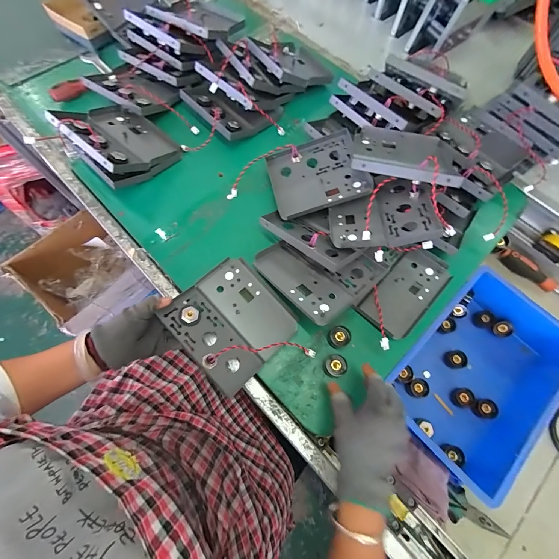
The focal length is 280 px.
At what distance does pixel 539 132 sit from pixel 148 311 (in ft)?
2.38

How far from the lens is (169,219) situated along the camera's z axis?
49.7 centimetres

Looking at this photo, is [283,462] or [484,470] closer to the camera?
[484,470]

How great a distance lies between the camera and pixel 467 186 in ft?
1.54

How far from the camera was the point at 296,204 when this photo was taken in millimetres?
479

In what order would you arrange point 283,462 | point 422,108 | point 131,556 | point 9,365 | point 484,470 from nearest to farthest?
point 131,556
point 9,365
point 484,470
point 422,108
point 283,462

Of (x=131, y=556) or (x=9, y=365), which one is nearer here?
(x=131, y=556)

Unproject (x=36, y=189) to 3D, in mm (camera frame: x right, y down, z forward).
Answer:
(-1104, -408, 1273)

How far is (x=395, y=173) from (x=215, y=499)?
1.676ft

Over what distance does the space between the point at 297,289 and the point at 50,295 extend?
86.6cm

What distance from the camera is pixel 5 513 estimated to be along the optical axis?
0.20 meters

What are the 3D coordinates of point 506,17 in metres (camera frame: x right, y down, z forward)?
(0.569, -0.659, 0.704)

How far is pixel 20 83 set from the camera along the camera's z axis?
60.2 cm

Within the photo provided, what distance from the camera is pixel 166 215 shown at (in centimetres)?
50.3

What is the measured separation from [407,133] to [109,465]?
627mm

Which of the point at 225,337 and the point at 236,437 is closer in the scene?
the point at 225,337

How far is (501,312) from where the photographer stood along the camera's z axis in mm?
499

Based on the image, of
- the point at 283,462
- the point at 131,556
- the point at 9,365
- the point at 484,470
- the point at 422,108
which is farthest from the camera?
the point at 283,462

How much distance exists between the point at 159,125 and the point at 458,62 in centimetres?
79.7

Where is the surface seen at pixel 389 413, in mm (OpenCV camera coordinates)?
(121, 148, 310)

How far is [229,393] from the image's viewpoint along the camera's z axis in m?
0.37

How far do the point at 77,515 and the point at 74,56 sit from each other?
871 mm

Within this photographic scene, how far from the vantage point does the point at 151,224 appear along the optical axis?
0.50 meters
